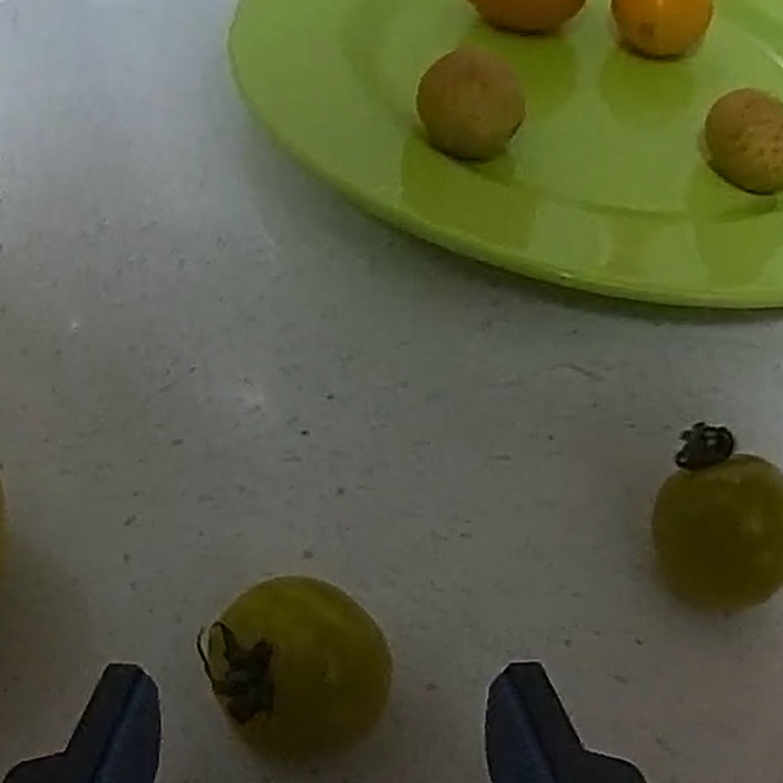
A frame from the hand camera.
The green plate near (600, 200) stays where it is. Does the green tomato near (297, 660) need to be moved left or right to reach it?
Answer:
right
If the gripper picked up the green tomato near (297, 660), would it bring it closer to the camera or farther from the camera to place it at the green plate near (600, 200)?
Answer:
farther
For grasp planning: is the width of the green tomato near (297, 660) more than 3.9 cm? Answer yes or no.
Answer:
no
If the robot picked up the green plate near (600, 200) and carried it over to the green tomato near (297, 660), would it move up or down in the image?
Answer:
down
